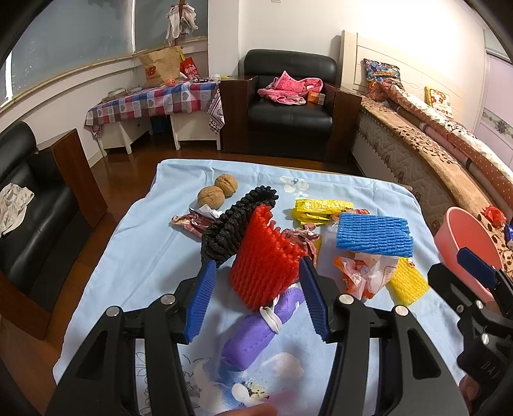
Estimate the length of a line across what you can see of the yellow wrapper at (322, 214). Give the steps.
Actual size ≈ 3.4 cm
Endpoints: (322, 224), (323, 200)
Size in the image = √((323 - 322)² + (224 - 200)²) = 24 px
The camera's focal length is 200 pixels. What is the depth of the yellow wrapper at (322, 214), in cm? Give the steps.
Distance = focal length · actual size / size in the image = 200 · 3.4 / 24 = 28.3 cm
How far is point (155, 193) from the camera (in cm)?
29.2
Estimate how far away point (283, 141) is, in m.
1.26
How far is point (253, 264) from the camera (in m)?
0.16
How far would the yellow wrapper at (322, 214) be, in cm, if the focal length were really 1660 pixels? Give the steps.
Distance = focal length · actual size / size in the image = 1660 · 3.4 / 24 = 235.2 cm
